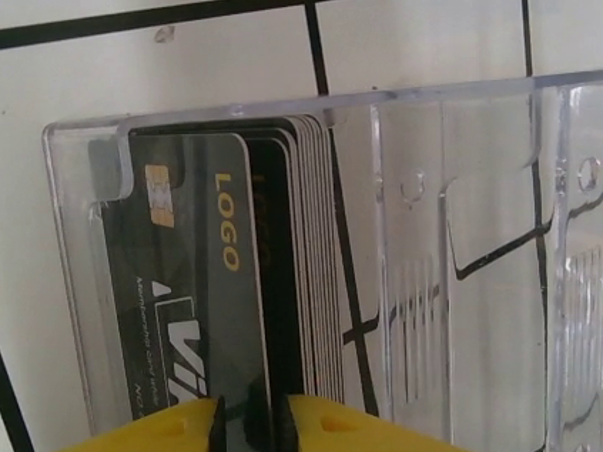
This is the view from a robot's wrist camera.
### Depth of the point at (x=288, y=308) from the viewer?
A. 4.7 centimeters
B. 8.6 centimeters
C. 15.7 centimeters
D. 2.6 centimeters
B.

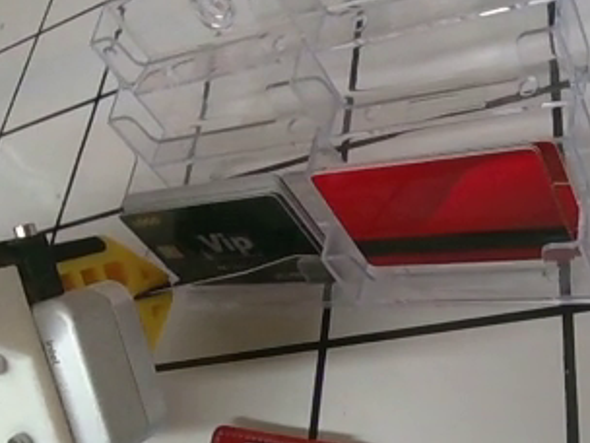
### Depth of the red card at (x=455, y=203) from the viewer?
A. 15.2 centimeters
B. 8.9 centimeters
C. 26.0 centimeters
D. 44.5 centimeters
C.

